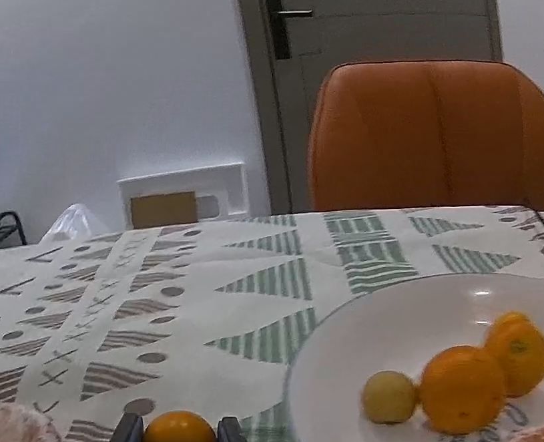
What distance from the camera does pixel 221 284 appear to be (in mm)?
405

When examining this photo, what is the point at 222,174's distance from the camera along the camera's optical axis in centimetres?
177.1

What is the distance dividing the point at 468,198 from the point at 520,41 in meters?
0.99

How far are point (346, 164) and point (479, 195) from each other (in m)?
0.25

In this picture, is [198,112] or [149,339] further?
[198,112]

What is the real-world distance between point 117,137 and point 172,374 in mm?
1615

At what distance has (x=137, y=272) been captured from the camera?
1.467ft

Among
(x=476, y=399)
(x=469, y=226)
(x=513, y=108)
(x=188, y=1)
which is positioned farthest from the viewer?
(x=188, y=1)

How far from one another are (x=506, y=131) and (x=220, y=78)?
3.722ft

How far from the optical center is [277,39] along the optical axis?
1.64 metres

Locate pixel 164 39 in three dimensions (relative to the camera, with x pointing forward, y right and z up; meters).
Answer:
(1.652, -0.351, 0.652)

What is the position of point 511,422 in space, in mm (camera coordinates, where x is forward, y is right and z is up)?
(217, 126, -94)

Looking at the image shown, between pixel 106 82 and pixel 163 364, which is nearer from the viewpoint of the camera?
pixel 163 364

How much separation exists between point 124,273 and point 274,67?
136.0 centimetres

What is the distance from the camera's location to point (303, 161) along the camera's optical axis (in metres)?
1.77

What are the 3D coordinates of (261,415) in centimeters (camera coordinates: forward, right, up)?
(24.7, -0.3, -10.1)

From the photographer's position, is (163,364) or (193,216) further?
(193,216)

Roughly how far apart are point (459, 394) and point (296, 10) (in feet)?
5.29

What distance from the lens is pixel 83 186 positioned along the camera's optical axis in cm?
183.2

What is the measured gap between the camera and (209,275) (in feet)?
1.39

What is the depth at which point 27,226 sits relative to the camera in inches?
74.20

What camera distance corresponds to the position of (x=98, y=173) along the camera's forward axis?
1812mm

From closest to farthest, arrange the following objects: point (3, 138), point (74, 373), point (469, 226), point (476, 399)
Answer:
point (476, 399) < point (74, 373) < point (469, 226) < point (3, 138)
